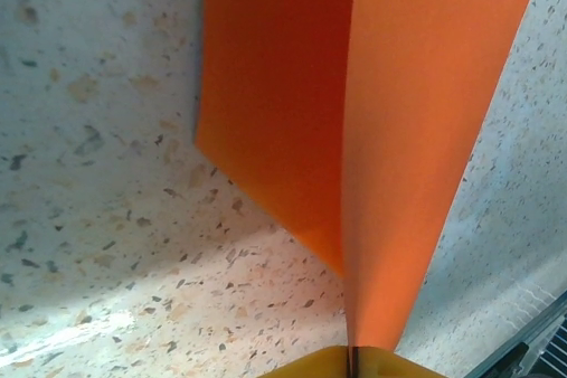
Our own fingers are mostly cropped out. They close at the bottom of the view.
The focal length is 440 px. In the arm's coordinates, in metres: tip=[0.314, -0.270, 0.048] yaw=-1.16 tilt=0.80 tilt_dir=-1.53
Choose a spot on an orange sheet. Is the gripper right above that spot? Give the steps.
Orange sheet: at (436, 110)
Where the gripper would land: (254, 271)
Offset right in the picture ~ 0.060 m
Offset up in the picture ~ 0.027 m
Picture right, in the arm's axes = (cos(yaw), sin(yaw)) = (cos(-1.16), sin(-1.16)) = (0.399, -0.917)
Picture up, in the arm's axes = (-sin(yaw), cos(yaw)) = (0.917, 0.399)
Move = offset right * picture right + offset up * picture up = 0.060 * (0.399, -0.917) + 0.027 * (0.917, 0.399) = (0.049, -0.044) m
New position = tip + move = (0.314, -0.270) + (0.049, -0.044) = (0.363, -0.314) m
Length of the move = sqrt(0.049**2 + (-0.044)**2) = 0.066 m
Lined up (within 0.02 m)? 0.066 >= 0.02, so no
